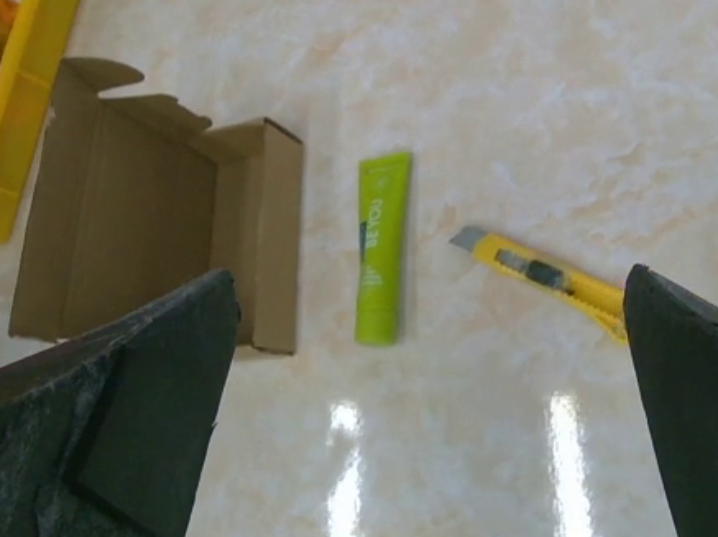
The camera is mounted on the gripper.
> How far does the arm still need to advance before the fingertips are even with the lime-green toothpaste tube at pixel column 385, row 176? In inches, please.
approx. 10.2 inches
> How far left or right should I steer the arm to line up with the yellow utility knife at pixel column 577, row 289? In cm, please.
9.0 centimeters right
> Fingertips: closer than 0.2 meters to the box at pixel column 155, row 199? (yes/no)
no
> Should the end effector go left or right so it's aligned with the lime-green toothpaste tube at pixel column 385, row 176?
left
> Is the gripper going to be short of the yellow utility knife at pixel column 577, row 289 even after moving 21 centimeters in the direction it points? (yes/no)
no
